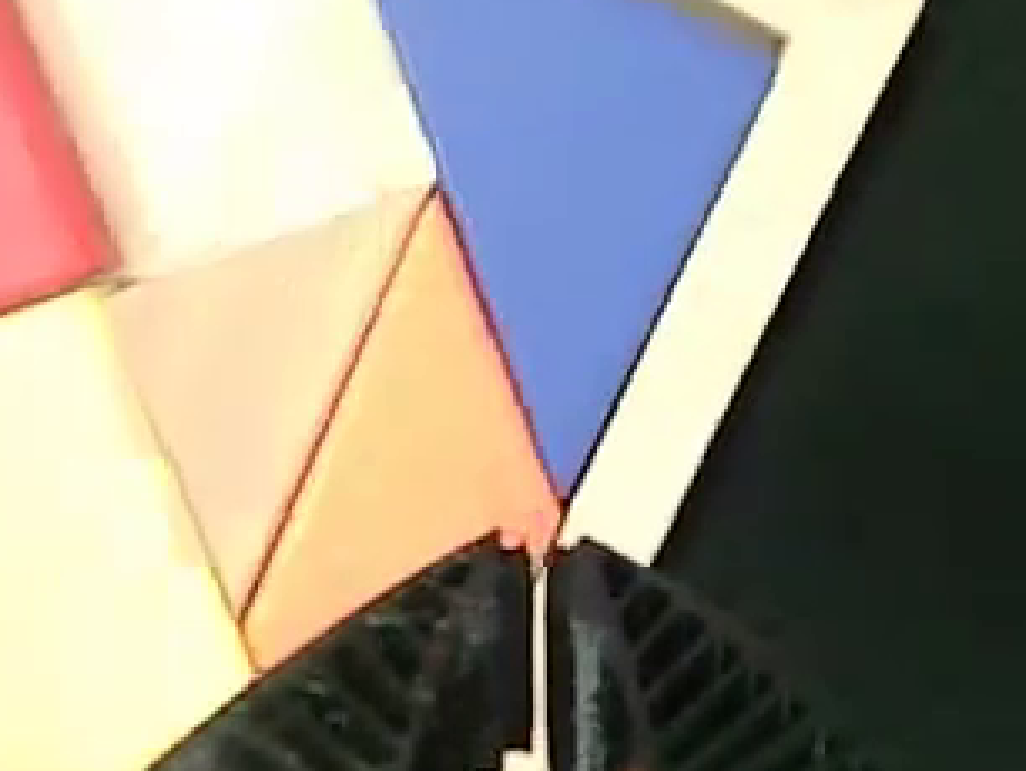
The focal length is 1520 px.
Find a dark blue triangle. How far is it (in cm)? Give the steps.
Pixel: (564, 139)
Opposite edges: (436, 179), (775, 62)
Apparent span = sqrt((775 - 436)**2 + (179 - 62)**2) = 359 px
Actual span ~ 3.6 cm
Depth = focal length * actual span / apparent span = 1520 * 3.6 / 359 = 15.2 cm
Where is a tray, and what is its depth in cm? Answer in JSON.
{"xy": [836, 25], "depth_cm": 15.1}
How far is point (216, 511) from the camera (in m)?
0.16
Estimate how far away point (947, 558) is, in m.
0.17
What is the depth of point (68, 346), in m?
0.16
